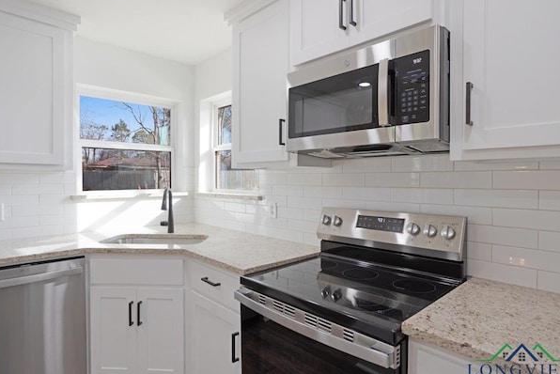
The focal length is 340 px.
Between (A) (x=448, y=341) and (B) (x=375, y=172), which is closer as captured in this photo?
(A) (x=448, y=341)

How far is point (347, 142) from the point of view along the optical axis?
137 cm

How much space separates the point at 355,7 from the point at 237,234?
1.63 m

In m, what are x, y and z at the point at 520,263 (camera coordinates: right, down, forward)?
(0.91, 0.29, 1.28)

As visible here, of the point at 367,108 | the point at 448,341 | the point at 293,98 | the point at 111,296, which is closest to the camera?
the point at 448,341

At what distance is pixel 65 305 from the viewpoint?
187cm

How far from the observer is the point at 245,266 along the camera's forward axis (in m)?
1.54

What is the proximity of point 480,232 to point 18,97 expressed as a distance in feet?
8.30

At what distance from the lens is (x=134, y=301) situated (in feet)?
6.37

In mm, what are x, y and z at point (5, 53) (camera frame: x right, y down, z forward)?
(-1580, -770, 1912)

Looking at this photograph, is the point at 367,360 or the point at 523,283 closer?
the point at 367,360

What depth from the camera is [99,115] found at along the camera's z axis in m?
2.68

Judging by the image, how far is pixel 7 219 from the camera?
216 centimetres

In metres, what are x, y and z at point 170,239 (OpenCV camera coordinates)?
(-0.82, 0.39, 2.52)

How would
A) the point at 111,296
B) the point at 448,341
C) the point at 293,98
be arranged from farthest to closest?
the point at 111,296
the point at 293,98
the point at 448,341

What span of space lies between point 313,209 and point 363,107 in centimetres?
83

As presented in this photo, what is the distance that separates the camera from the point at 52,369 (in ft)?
6.04

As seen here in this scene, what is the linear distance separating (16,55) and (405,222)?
2343mm

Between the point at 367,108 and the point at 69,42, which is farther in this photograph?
the point at 69,42

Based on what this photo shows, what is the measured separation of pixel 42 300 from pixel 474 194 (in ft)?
7.19

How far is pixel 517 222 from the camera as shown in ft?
4.22

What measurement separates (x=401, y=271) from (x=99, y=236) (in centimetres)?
200

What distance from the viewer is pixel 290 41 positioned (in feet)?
5.58
